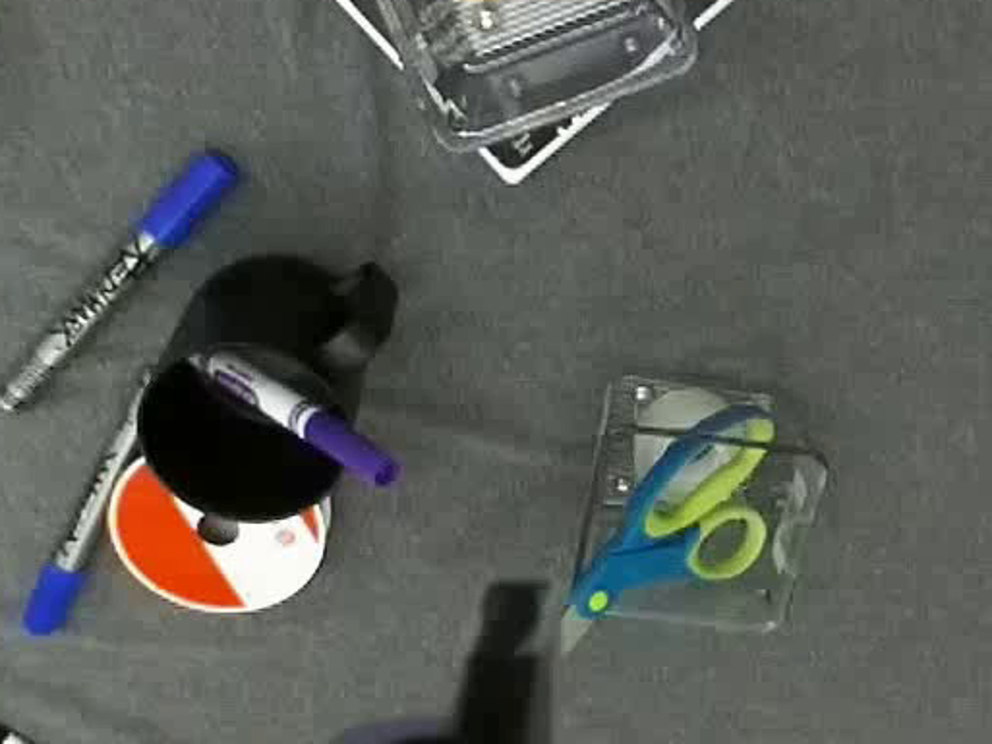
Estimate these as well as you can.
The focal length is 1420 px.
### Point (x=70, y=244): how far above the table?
0.0 cm

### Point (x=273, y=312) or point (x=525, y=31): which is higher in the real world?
Point (x=273, y=312)

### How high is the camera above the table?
60.2 cm

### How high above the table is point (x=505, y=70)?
4.9 cm

